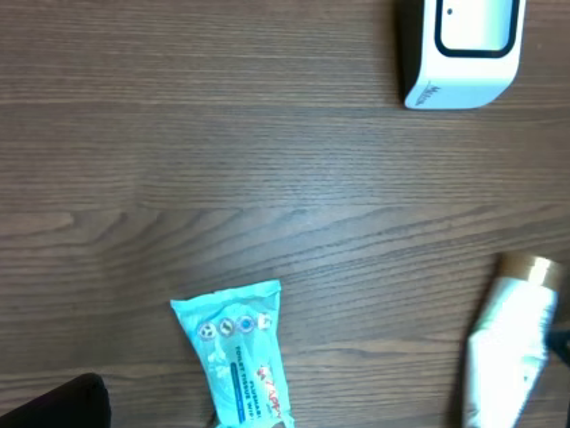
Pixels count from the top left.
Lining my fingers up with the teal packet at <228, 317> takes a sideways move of 8 centimetres to the left.
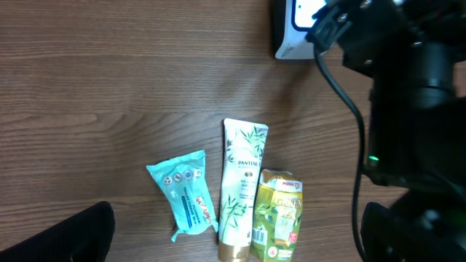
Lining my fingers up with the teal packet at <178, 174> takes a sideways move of 8 centimetres to the left.
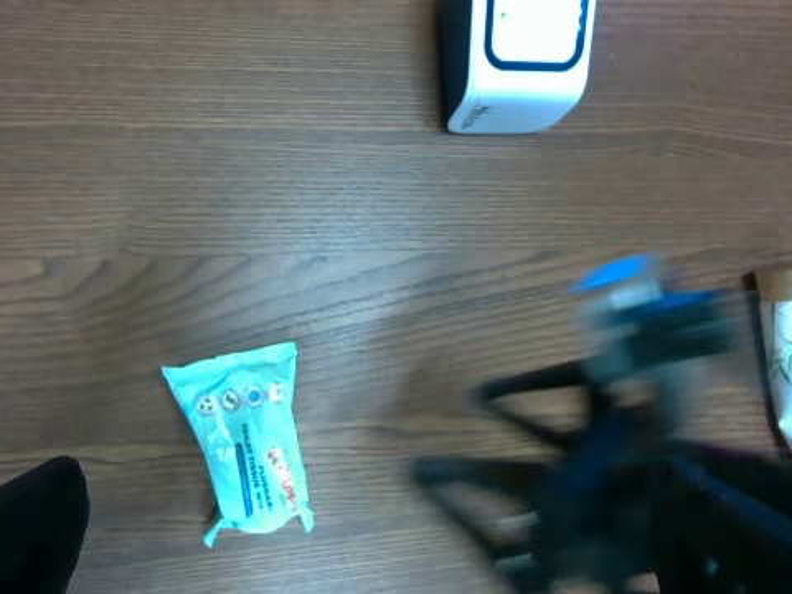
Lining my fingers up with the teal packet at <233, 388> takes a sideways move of 8 centimetres to the left.
